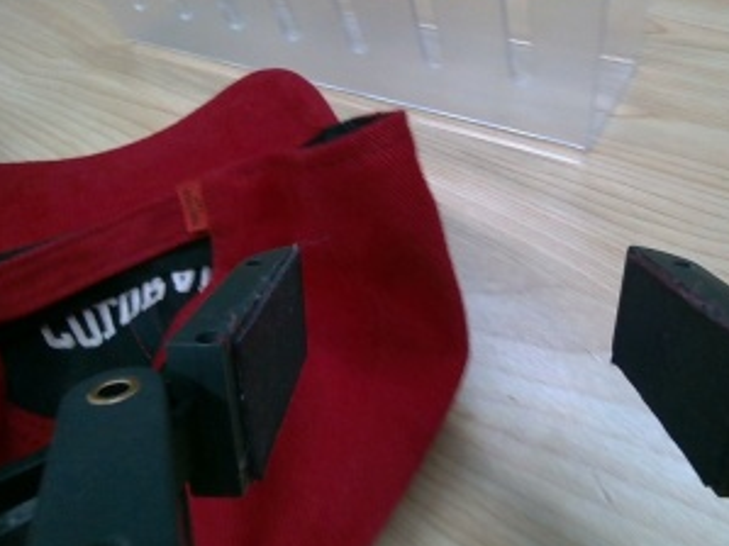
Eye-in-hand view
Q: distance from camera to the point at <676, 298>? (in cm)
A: Roughly 8.0 centimetres.
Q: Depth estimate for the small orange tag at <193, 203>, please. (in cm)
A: Around 21.3 centimetres.
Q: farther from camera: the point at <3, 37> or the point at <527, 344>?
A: That would be the point at <3, 37>.
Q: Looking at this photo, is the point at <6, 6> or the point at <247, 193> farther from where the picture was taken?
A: The point at <6, 6>, by depth.
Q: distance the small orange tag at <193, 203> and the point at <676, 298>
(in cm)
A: Around 17.8 centimetres.
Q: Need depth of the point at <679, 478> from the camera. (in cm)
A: 13.4 centimetres or so.
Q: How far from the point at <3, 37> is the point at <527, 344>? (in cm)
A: It comes to 41.6 centimetres.
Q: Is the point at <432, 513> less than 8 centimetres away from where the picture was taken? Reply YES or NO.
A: NO.
